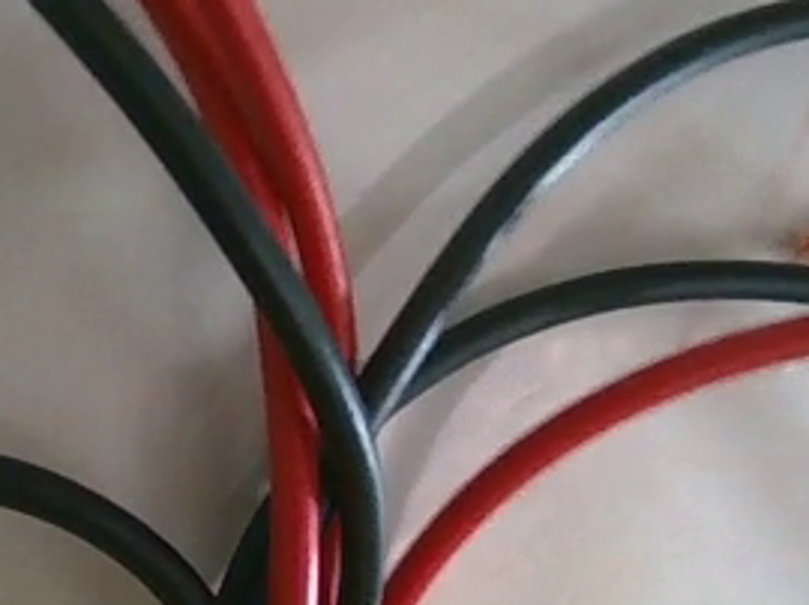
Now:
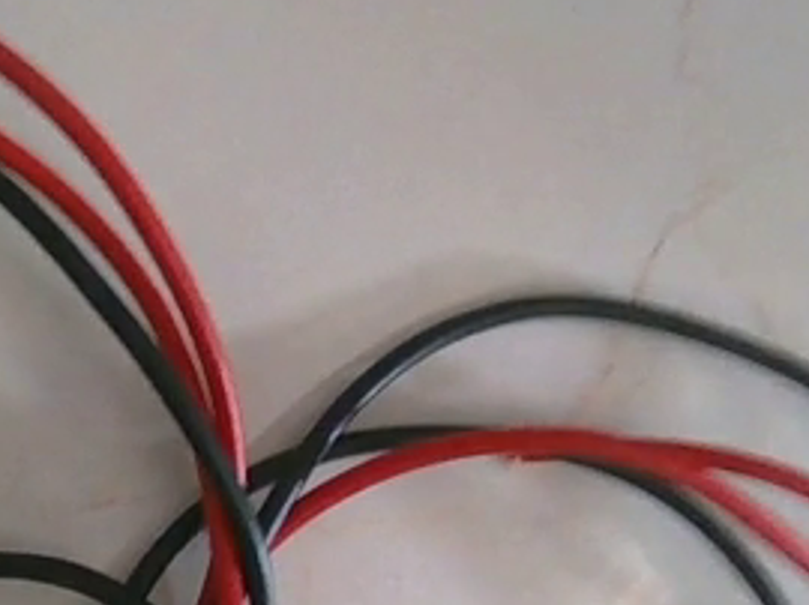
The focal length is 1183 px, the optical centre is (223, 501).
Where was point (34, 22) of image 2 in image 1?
out of view
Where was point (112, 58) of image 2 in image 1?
out of view
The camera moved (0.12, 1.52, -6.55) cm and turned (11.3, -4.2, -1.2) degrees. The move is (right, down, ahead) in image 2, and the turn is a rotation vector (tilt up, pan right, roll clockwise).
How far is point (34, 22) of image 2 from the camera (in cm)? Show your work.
Match in image 1: out of view, so can't triangulate
Estimated depth ~ 14.3 cm
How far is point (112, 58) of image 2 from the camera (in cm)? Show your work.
Match in image 1: out of view, so can't triangulate
Estimated depth ~ 14.5 cm
